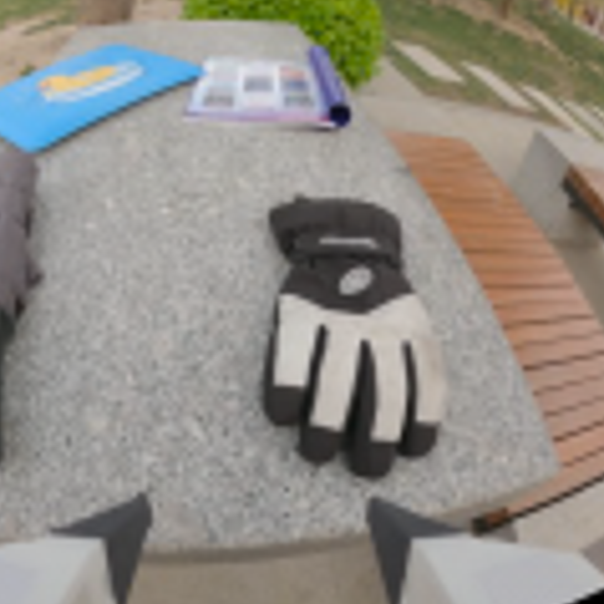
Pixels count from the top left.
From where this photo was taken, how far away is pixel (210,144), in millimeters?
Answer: 517
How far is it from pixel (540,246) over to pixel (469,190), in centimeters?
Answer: 26.8
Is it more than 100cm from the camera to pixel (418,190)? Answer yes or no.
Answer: No.
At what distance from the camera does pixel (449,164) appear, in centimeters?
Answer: 130.4
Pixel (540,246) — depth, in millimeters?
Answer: 1099
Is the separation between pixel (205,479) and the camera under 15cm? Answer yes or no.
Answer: No.
